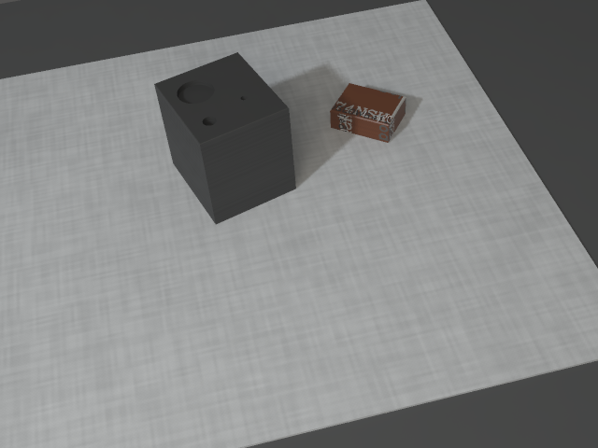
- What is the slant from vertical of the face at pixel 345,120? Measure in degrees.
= 0
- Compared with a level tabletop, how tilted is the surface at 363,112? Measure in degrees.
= 1
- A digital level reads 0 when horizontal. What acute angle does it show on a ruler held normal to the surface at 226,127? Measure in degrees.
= 88
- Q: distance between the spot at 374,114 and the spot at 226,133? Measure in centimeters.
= 14.7
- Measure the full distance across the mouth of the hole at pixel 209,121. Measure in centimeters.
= 1.0
